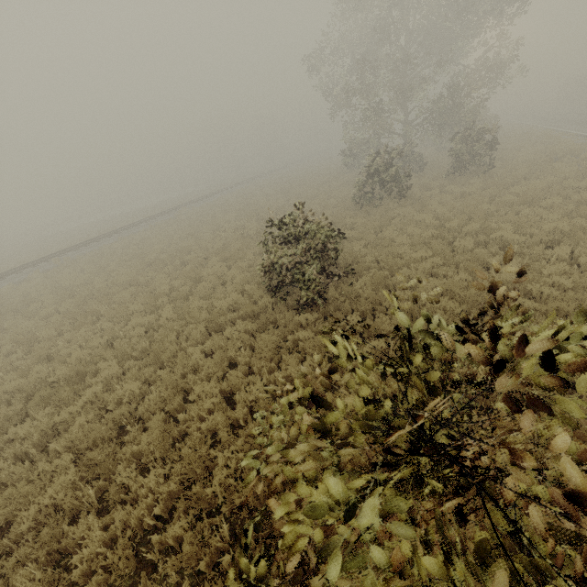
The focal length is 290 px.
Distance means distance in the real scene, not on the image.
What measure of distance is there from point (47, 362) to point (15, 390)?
1.66 m

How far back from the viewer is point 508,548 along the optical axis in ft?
5.19

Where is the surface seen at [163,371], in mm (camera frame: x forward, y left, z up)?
(7656, 3385, -2022)

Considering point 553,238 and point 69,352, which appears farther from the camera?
point 69,352

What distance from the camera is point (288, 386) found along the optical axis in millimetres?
3062

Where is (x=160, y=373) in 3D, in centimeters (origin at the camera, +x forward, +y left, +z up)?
(761, 346, -208)

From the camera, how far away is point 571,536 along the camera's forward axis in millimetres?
1145

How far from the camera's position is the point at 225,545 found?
4.04 m

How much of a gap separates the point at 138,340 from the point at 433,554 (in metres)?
9.82

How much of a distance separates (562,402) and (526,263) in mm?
8696

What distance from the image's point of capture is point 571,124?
2702cm

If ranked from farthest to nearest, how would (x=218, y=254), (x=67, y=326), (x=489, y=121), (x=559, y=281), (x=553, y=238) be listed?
(x=489, y=121) > (x=218, y=254) > (x=67, y=326) > (x=553, y=238) > (x=559, y=281)

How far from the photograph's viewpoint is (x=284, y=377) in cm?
662

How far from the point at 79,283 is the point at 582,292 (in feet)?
70.1

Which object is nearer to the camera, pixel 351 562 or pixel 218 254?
pixel 351 562

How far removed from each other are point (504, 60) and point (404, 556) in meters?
31.5

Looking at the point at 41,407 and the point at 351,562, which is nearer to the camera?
the point at 351,562

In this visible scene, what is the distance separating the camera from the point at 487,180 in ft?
55.6

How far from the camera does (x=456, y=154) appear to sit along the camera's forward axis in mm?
17984

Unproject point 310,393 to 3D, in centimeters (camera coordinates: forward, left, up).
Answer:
(261, -15, -89)

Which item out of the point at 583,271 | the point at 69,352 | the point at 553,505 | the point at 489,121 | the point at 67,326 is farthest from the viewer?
the point at 489,121

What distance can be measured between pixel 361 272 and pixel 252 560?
8569mm

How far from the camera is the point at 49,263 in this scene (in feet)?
75.3
